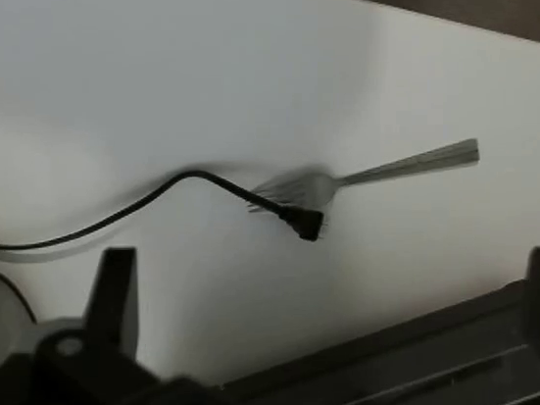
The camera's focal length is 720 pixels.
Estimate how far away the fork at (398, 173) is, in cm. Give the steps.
Actual size ~ 18.7 cm
Edge pixels: (266, 197), (478, 159)
Size in the image = sqrt((478 - 266)**2 + (197 - 159)**2) = 215 px
Depth = focal length * actual size / size in the image = 720 * 18.7 / 215 = 62.6 cm
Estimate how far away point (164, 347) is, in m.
0.623
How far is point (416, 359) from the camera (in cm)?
58.7
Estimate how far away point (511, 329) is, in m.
0.586
